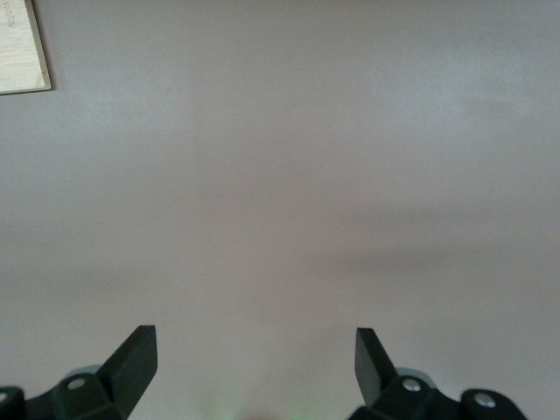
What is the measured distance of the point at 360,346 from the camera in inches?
5.58

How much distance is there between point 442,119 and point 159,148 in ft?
1.564

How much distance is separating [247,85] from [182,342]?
478 mm

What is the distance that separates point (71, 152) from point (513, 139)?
750mm

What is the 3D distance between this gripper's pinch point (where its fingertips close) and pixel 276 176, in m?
0.431

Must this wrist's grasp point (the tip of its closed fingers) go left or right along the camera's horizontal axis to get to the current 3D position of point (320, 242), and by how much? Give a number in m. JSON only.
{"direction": "right", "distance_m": 0.079}

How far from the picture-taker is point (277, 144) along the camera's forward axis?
22.33 inches

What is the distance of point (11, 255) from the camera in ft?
1.922

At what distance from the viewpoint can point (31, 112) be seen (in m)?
0.539

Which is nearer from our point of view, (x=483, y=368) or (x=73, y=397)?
(x=73, y=397)

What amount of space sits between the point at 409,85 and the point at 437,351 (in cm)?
50.5

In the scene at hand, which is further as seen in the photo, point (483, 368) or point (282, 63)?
point (483, 368)

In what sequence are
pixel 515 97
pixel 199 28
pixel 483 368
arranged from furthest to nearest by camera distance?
pixel 483 368 > pixel 515 97 > pixel 199 28

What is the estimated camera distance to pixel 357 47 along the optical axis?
21.24 inches

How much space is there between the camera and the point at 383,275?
624mm

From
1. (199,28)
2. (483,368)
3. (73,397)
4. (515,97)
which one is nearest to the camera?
(73,397)

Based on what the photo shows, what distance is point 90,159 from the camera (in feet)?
1.833

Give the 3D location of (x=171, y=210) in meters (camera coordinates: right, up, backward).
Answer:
(-0.190, 0.002, -0.582)

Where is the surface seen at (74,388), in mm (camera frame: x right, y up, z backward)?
(-62, -53, -101)

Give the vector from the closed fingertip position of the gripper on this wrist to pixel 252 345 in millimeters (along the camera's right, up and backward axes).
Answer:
(-46, -195, -479)

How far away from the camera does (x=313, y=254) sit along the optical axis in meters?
0.610

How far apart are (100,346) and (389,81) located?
27.55 inches

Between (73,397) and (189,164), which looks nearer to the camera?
(73,397)

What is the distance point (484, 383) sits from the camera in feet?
2.241

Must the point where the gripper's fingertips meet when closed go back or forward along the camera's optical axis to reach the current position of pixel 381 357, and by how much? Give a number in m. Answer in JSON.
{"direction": "back", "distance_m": 0.045}

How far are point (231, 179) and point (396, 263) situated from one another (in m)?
0.335

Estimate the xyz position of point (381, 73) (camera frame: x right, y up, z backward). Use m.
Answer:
(0.161, 0.226, -0.550)
